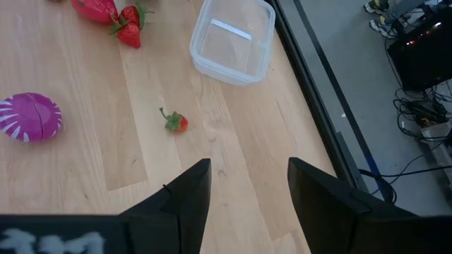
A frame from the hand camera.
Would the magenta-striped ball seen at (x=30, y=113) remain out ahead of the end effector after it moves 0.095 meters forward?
Yes.

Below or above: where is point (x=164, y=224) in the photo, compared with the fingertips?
Point (x=164, y=224) appears below the fingertips in the photo.

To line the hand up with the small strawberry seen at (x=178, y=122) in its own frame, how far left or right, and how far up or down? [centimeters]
Move 7.9 centimeters left and 4.8 centimeters down.

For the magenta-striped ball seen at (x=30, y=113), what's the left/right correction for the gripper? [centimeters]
Estimate: 22.0 centimeters left.

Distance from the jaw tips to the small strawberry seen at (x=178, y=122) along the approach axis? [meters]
0.205 meters more.

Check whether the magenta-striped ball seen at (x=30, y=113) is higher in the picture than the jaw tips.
Yes.

